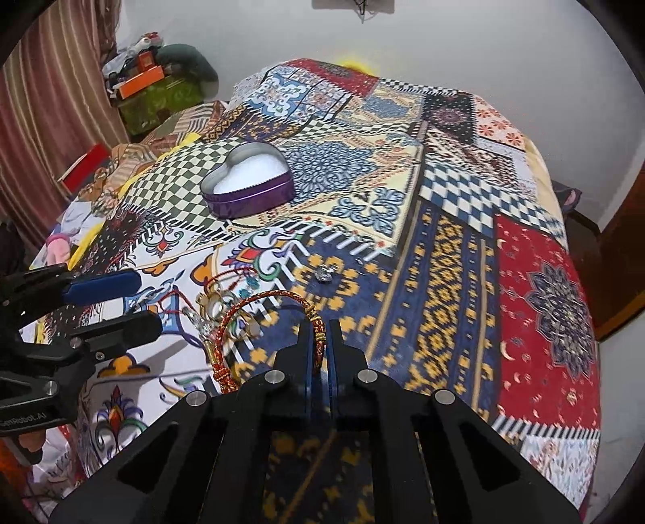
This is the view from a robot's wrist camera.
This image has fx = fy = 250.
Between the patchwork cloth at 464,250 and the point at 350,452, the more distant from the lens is the patchwork cloth at 464,250.
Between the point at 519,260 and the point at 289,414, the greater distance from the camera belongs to the point at 519,260.
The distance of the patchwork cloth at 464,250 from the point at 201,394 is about 8 inches.
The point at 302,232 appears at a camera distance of 7 inches.
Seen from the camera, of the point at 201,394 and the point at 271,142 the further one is the point at 271,142.
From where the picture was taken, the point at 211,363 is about 5 inches away.
